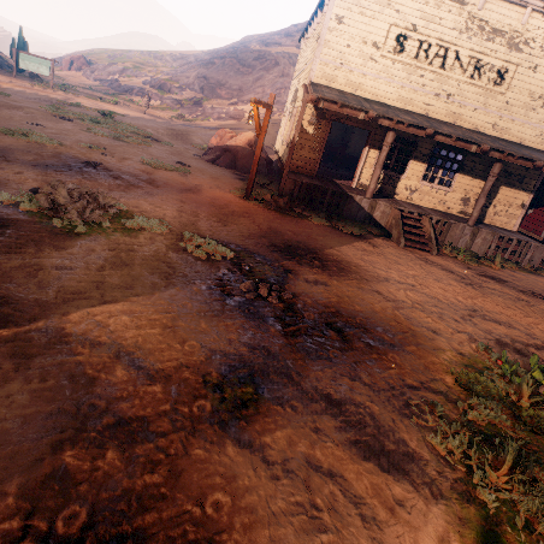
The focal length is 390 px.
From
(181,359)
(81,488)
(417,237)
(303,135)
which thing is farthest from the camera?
(303,135)

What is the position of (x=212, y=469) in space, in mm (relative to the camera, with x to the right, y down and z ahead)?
(-492, 1624, 3240)

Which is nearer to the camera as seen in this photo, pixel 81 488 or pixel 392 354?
pixel 81 488

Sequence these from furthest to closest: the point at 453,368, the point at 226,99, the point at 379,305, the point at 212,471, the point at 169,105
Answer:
1. the point at 226,99
2. the point at 169,105
3. the point at 379,305
4. the point at 453,368
5. the point at 212,471

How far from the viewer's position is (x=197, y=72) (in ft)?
162

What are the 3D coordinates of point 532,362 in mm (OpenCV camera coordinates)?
(3799, 1314, 5703)

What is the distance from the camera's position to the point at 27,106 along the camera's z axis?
18226mm

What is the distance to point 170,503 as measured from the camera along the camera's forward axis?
2.89m

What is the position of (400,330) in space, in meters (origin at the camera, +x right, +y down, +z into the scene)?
(2.20, 0.99, 6.66)

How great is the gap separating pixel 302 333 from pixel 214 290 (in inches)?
61.9

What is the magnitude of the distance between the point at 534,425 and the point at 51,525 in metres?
5.32

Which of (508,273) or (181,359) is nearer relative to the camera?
(181,359)

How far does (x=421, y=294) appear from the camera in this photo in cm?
865

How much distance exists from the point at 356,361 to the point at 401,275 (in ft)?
16.0

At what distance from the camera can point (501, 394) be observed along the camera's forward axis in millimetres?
5437

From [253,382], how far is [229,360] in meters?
0.43

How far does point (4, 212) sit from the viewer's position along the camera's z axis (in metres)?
6.50

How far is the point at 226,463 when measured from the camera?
333 centimetres

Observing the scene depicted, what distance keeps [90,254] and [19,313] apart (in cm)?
185

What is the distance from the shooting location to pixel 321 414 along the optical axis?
420 centimetres

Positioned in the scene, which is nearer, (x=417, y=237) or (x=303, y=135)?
(x=417, y=237)

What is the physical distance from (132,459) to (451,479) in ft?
9.86

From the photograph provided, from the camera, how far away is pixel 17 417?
10.4 feet
